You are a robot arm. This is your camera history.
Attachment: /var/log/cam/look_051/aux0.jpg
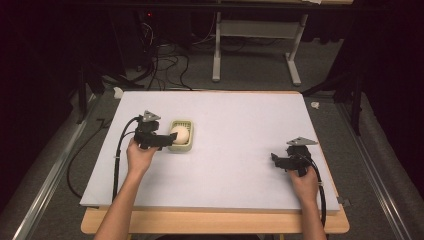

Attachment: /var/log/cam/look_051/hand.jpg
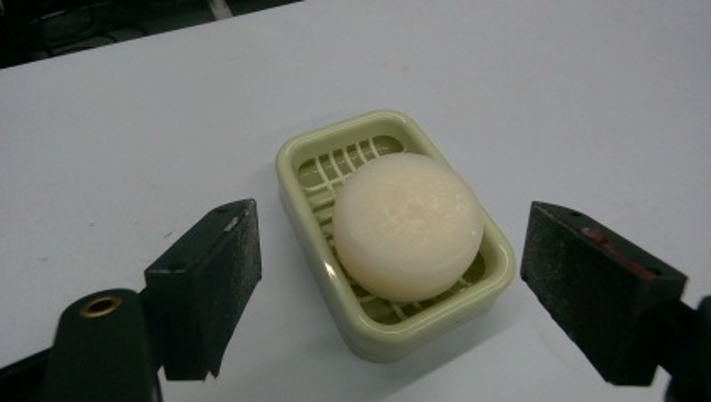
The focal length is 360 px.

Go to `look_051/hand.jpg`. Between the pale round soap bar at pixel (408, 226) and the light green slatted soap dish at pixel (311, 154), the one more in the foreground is the pale round soap bar.
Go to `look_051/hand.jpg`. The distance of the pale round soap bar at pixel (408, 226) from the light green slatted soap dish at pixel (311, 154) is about 8.0 cm.
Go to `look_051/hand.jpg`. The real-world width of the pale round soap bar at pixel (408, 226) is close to 6.4 cm.
